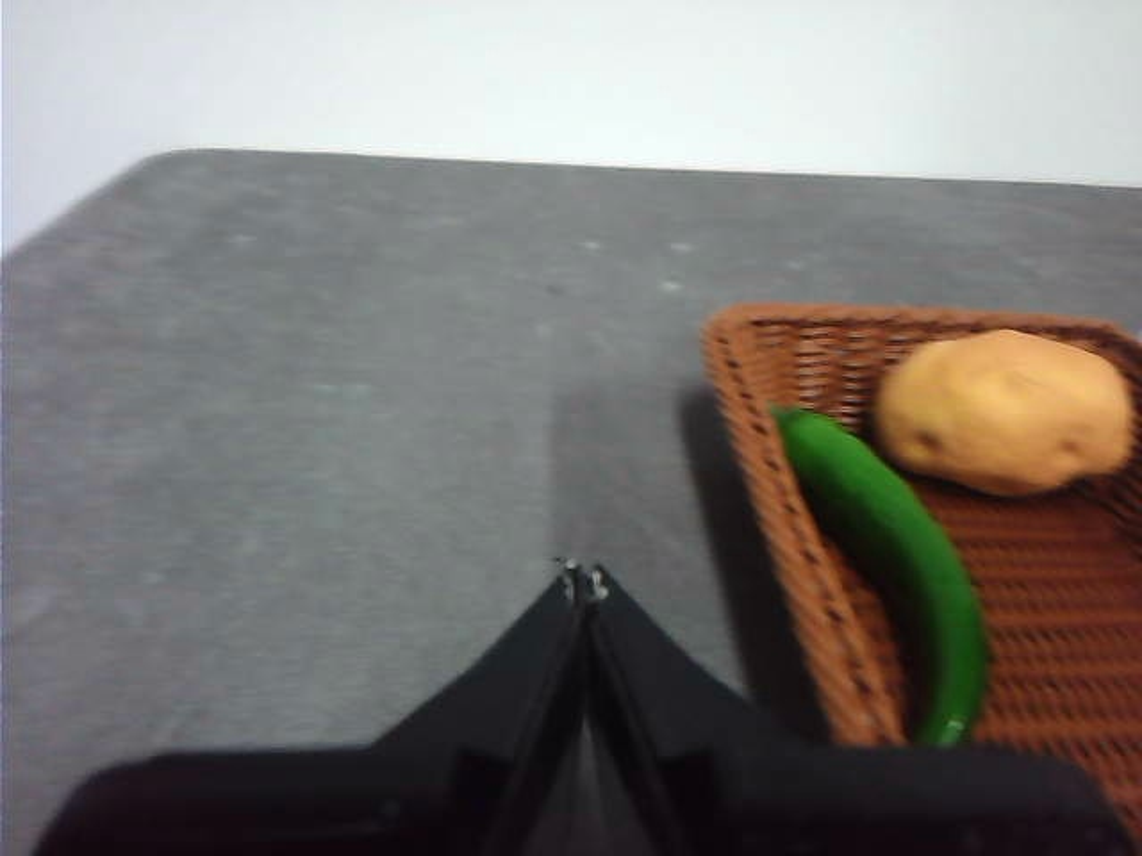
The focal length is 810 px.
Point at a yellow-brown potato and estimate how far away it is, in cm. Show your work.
Position in the image: (1001, 411)
Endpoints: (986, 491), (1026, 334)
Span in the image = sqrt((1026 - 986)^2 + (491 - 334)^2) = 162 px
Physical span ≈ 6.4 cm
Distance from the camera = focal length * physical span / span in the image = 810 * 6.4 / 162 = 32.0 cm
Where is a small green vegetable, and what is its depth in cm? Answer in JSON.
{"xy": [866, 507], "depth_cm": 28.3}
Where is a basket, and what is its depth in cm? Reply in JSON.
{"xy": [1053, 560], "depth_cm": 30.4}
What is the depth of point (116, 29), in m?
0.653
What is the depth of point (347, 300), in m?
0.477
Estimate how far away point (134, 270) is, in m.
0.492
